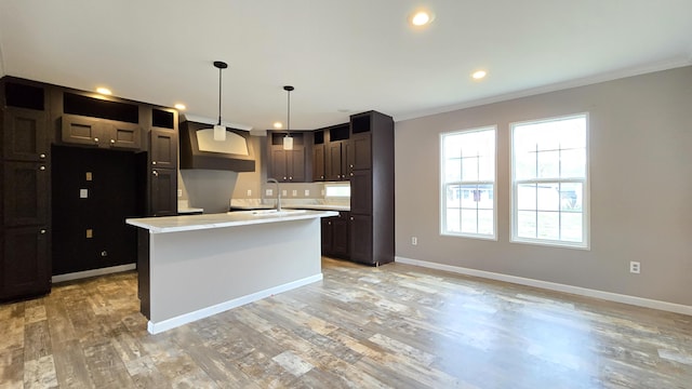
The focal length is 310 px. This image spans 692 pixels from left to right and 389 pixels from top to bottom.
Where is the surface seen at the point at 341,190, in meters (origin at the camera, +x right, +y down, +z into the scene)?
(-0.10, -0.07, 6.09)

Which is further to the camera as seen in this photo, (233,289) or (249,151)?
(249,151)

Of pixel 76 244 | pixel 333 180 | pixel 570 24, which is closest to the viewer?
pixel 570 24

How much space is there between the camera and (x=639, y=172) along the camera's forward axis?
3.15 meters

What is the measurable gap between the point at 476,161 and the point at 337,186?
2685 mm

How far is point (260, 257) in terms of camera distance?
3441 mm

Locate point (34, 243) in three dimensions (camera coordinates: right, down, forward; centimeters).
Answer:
(-343, 54, 338)

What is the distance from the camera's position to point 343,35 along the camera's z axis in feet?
7.96

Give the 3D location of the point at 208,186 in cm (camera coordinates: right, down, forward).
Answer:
(-247, -15, 550)

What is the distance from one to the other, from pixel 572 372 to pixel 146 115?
208 inches

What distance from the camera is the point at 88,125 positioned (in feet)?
12.2

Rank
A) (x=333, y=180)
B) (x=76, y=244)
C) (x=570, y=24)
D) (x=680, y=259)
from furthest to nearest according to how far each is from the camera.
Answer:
1. (x=333, y=180)
2. (x=76, y=244)
3. (x=680, y=259)
4. (x=570, y=24)

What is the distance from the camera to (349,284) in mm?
3879

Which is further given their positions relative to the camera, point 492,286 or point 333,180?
point 333,180

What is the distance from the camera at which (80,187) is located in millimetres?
4184

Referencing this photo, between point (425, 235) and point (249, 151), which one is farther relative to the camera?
point (249, 151)

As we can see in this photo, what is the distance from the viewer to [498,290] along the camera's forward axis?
3.65 m

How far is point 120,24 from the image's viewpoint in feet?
7.39

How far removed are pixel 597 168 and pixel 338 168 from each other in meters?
3.60

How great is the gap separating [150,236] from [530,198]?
4194mm

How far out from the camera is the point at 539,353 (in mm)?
2240

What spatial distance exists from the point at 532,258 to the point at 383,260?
6.73 feet

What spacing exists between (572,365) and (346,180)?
4027 millimetres
